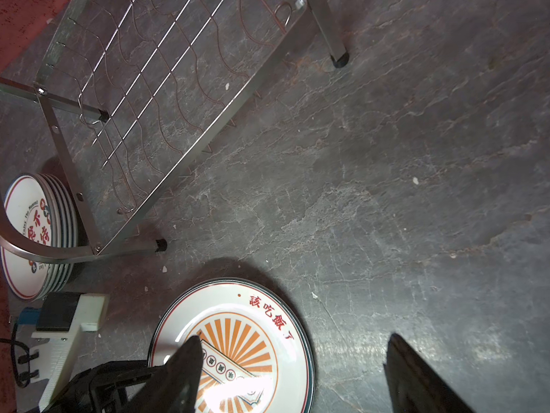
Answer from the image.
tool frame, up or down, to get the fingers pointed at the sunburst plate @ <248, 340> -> Down.
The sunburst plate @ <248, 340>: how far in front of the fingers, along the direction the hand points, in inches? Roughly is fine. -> About 5 in.
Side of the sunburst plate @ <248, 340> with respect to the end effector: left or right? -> Left.
